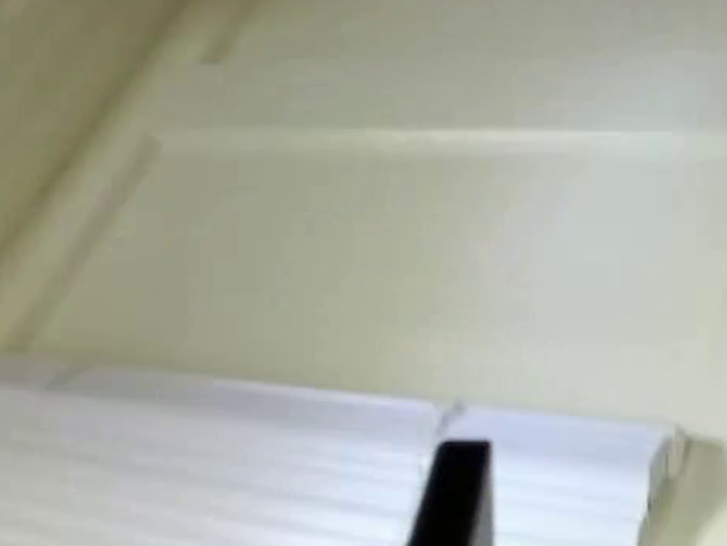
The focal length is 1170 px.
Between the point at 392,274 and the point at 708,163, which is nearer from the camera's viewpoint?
the point at 708,163

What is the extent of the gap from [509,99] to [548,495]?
44.4cm

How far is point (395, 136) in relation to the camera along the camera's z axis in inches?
43.45

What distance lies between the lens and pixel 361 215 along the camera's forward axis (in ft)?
3.470

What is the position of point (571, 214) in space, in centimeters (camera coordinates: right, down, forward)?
(16.4, -4.7, 91.2)

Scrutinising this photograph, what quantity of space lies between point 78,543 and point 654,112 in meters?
0.560

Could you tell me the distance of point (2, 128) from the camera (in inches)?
52.00

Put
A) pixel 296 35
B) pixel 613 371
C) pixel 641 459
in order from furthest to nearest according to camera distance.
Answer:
1. pixel 296 35
2. pixel 613 371
3. pixel 641 459

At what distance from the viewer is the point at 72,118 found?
1375 mm

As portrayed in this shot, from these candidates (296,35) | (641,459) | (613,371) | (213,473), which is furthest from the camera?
(296,35)

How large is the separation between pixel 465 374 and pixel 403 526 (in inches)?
5.69

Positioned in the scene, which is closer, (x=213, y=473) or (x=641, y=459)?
(x=641, y=459)

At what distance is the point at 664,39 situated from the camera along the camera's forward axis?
0.984 metres

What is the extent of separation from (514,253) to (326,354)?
17.3 centimetres

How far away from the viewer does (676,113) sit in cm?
92.0

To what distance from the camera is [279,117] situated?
1.223 metres

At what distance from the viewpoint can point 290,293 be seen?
103.9 centimetres

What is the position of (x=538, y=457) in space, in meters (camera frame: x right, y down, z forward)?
(0.112, 0.119, 0.742)

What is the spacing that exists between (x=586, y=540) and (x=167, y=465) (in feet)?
1.245

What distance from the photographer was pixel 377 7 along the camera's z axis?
1258 millimetres

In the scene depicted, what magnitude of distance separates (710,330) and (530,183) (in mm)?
247

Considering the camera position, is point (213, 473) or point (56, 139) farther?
point (56, 139)

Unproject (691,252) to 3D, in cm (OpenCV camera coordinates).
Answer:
(23.6, -1.6, 82.1)
